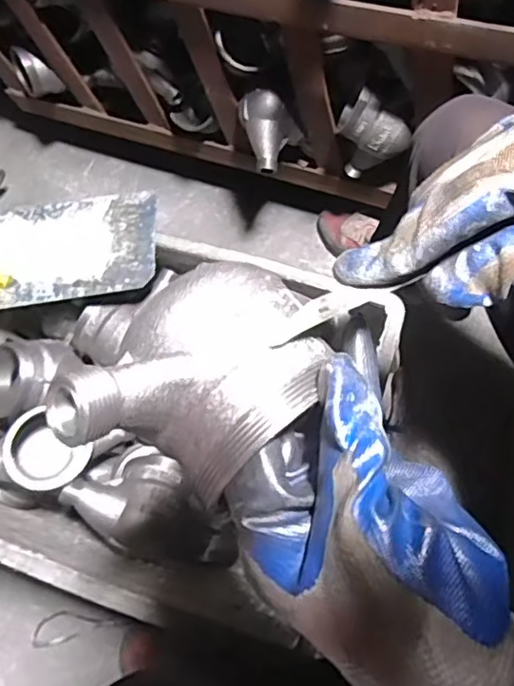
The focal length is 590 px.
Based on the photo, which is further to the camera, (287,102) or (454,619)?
(287,102)

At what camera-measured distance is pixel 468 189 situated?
0.21m

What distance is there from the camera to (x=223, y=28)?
0.60 meters

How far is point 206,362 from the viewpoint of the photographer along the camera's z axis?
232 mm

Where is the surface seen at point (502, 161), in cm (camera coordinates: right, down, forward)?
(9.5, -7.0, 20.9)

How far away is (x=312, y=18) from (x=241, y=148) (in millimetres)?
339

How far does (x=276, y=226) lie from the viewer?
3.098 ft

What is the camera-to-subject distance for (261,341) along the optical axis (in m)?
0.24

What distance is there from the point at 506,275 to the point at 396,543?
108mm

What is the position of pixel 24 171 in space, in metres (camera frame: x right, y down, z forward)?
(-0.409, -0.316, 1.084)

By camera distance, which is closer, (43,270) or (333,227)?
(43,270)

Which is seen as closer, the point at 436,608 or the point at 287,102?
the point at 436,608

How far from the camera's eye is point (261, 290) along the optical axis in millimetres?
248

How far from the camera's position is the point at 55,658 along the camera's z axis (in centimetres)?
83.4

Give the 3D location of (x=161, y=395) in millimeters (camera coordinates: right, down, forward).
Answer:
(-32, 16, 230)

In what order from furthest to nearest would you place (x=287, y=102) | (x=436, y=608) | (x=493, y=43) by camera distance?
(x=287, y=102)
(x=493, y=43)
(x=436, y=608)

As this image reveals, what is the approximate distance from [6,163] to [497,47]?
0.93 meters

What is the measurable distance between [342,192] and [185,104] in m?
0.27

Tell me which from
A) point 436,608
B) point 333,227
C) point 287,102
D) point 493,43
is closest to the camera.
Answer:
point 436,608

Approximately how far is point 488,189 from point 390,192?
0.59 metres

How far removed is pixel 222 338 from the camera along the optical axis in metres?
0.23

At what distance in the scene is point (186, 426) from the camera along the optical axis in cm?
23.7

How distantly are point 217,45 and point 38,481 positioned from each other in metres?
0.51
